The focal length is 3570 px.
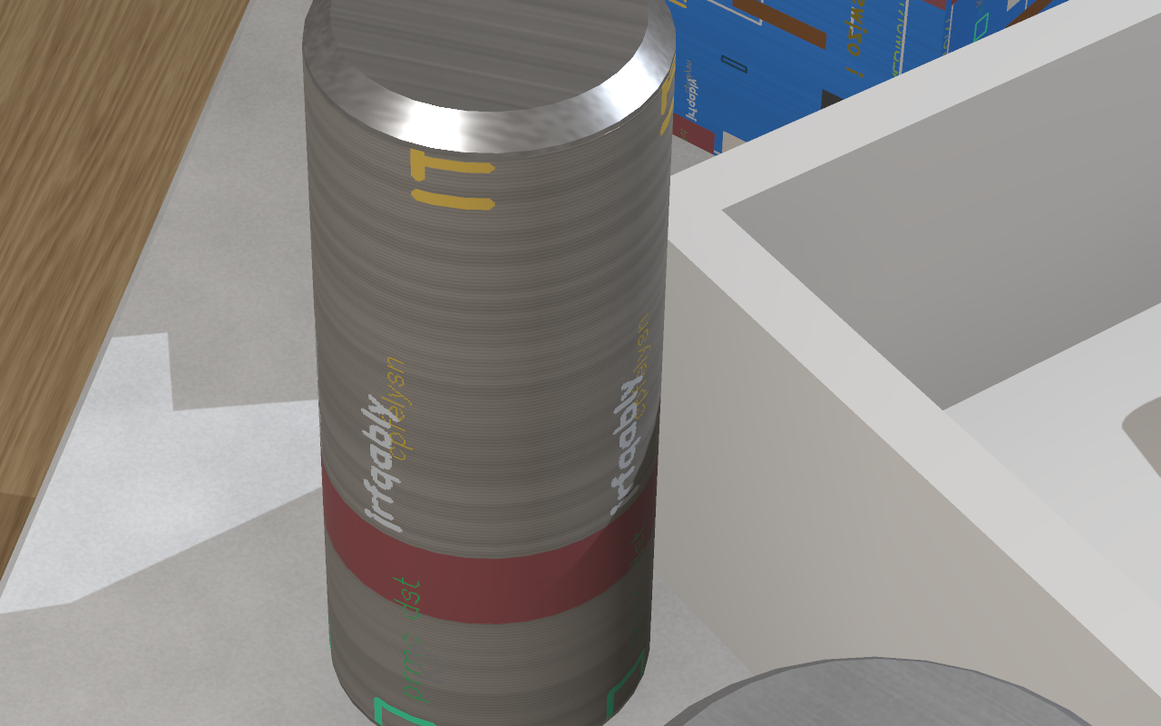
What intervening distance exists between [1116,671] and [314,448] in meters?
0.183

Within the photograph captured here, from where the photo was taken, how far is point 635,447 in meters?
0.542

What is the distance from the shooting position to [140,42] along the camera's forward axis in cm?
189.7

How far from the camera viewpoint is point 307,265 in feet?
2.186

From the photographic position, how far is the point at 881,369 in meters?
0.538

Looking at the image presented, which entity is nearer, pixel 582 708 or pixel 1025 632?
pixel 1025 632

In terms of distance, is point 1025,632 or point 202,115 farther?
point 202,115

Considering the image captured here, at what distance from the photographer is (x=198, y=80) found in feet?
6.148

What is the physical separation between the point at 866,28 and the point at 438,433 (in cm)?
15.8

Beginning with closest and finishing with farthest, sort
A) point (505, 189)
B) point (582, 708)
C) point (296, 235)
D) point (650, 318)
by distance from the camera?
point (505, 189), point (650, 318), point (582, 708), point (296, 235)

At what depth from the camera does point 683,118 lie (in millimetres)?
691

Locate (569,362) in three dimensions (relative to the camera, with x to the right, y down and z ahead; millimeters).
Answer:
(-2, 0, 518)

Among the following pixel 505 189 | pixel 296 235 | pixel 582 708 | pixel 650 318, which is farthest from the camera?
pixel 296 235

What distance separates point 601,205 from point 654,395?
0.051m

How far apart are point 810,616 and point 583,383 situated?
69mm

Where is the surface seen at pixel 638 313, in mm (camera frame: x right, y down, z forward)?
(8, -7, 523)

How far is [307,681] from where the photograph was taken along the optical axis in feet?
1.936

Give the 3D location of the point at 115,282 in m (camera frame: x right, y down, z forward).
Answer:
(-0.229, -0.039, 1.756)

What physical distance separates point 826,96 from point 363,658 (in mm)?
156

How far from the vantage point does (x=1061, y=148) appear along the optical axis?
61.0 cm

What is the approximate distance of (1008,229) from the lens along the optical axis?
2.017 ft

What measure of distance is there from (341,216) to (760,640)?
4.74 inches

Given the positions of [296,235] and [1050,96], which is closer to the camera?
[1050,96]
